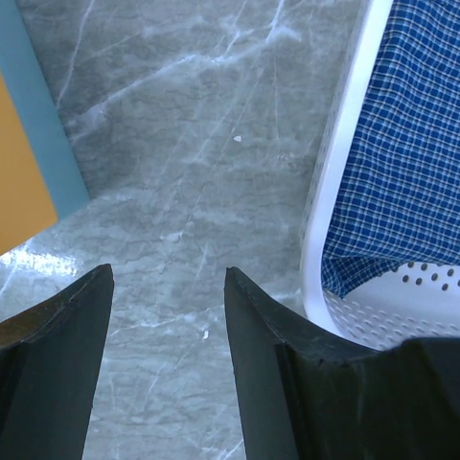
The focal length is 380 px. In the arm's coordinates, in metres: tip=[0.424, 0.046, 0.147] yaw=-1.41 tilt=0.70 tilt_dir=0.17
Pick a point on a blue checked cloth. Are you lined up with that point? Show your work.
Blue checked cloth: pixel (407, 201)
Going straight down, the gripper lands at: (176, 221)
Offset right in the picture ≈ 0.131 m
Offset up in the picture ≈ 0.022 m
Picture right, in the arm's axes = (cos(yaw), sin(yaw)) = (cos(-1.41), sin(-1.41)) = (0.160, -0.987)
Picture up, in the arm's axes = (-sin(yaw), cos(yaw)) = (0.987, 0.160)
Move = offset right × picture right + offset up × picture up = 0.131 × (0.160, -0.987) + 0.022 × (0.987, 0.160) = (0.043, -0.126) m
Target = tip + move = (0.424, 0.046) + (0.043, -0.126) = (0.467, -0.080) m
Distance to move = √(0.043² + (-0.126)²) = 0.133 m
Lined up (within 0.02 m)? 0.133 ≥ 0.02, so no
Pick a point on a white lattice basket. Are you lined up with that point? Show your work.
White lattice basket: pixel (420, 299)
Going straight down, the gripper lands at: (176, 221)
Offset right in the picture ≈ 0.187 m
Offset up in the picture ≈ -0.060 m
Picture right, in the arm's axes = (cos(yaw), sin(yaw)) = (cos(-1.41), sin(-1.41)) = (0.160, -0.987)
Picture up, in the arm's axes = (-sin(yaw), cos(yaw)) = (0.987, 0.160)
Move = offset right × picture right + offset up × picture up = 0.187 × (0.160, -0.987) + (-0.060) × (0.987, 0.160) = (-0.029, -0.194) m
Target = tip + move = (0.424, 0.046) + (-0.029, -0.194) = (0.395, -0.148) m
Distance to move = √((-0.029)² + (-0.194)²) = 0.196 m
Lined up (within 0.02 m)? 0.196 ≥ 0.02, so no
